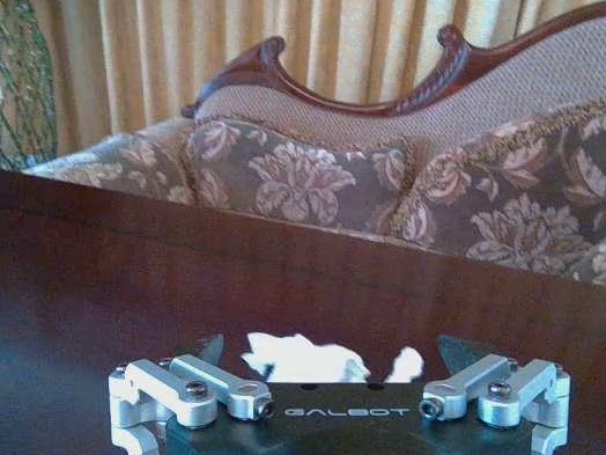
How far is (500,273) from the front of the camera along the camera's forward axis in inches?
13.79

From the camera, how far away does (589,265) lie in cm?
90.8

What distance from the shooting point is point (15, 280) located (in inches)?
11.96

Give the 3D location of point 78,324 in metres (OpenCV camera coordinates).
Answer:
(-0.133, 0.058, 0.267)

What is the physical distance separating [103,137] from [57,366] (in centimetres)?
249.2

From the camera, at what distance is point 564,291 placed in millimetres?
332

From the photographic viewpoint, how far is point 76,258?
0.33 metres

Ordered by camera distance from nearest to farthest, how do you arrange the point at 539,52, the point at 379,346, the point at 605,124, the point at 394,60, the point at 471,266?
the point at 379,346
the point at 471,266
the point at 605,124
the point at 539,52
the point at 394,60

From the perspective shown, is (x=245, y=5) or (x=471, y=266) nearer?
(x=471, y=266)

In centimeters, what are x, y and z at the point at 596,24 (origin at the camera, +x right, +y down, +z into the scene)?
(80.6, -55.7, 123.7)

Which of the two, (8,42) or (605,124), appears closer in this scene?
(605,124)

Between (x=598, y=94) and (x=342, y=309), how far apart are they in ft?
4.22

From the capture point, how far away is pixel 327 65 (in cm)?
202.6

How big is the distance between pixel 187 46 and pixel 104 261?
210.6cm

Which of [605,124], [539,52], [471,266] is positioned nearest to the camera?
[471,266]

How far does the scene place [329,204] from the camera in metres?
1.35

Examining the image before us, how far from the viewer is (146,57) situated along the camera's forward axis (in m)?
2.22

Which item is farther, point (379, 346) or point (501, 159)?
point (501, 159)

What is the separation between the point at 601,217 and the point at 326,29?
1.35 m

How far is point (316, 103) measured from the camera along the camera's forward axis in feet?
5.10

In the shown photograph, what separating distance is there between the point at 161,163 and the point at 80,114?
144.6cm

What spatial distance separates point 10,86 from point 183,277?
1968 millimetres

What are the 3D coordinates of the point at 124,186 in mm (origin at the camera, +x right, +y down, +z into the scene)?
(-486, -110, 1240)
